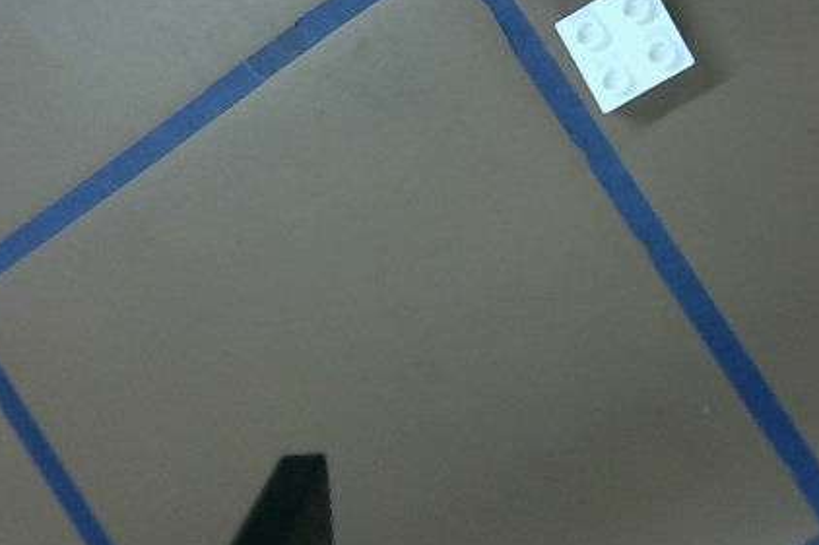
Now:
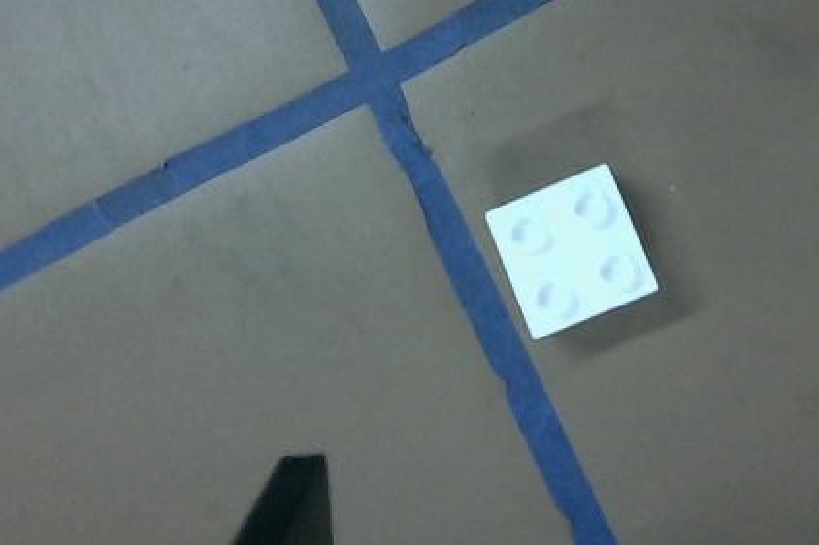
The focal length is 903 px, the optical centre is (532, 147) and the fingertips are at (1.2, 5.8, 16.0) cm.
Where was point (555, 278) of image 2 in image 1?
[615, 65]
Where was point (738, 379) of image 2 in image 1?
[764, 124]
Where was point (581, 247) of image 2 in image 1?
[631, 39]
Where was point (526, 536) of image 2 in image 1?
[616, 260]
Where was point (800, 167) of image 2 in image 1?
out of view
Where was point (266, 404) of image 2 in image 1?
[407, 192]
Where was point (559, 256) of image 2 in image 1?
[616, 48]
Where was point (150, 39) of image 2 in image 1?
out of view
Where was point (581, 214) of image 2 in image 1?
[628, 14]
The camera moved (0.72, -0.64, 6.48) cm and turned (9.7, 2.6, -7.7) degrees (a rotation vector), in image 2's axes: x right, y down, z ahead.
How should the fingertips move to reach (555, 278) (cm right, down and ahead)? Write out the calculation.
Match in image 1: (615, 65)
Lens distortion: small
Without the rotation = (615, 65) rotated by (-9.7, -2.6, 7.7) degrees = (574, 227)
Disparity in y = 227 - 278 = -51 px
Pixels from centre = 227 - 147 = 80 px
Depth = (focal length × move down - pixels from centre × move ahead) / disparity = (903 × (-0.64) - 80 × 6.48) / (-51) = (-577.92 - 518.4) / (-51) = -1096.32 / (-51) = 21.5 cm
Right of the camera = (x - centre x) × depth / focal length = (555 - 532) × 21.5 / 903 = 0.5 cm
Down from the camera = (y - centre y) × depth / focal length = (278 - 147) × 21.5 / 903 = 3.1 cm
From the fingertips = (right, down, depth) - fingertips = (0.5, 3.1, 21.5) - (1.2, 5.8, 16.0) = (-0.7, -2.7, 5.5) cm
If I closed now, would that point be between the fingertips? no
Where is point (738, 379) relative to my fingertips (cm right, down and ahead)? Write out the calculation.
Match in image 1: (764, 124)
Lens distortion: small
Without the rotation = (764, 124) rotated by (-9.7, -2.6, 7.7) degrees = (714, 306)
Disparity in y = 306 - 379 = -73 px
Pixels from centre = 306 - 147 = 159 px
Depth = (focal length × move down - pixels from centre × move ahead) / disparity = (903 × (-0.64) - 159 × 6.48) / (-73) = (-577.92 - 1030.32) / (-73) = -1608.24 / (-73) = 22.0 cm
Right of the camera = (x - centre x) × depth / focal length = (738 - 532) × 22.0 / 903 = 5.0 cm
Down from the camera = (y - centre y) × depth / focal length = (379 - 147) × 22.0 / 903 = 5.7 cm
From the fingertips = (right, down, depth) - fingertips = (5.0, 5.7, 22.0) - (1.2, 5.8, 16.0) = (3.8, -0.1, 6.0) cm
If I closed now, would that point be between the fingertips? no
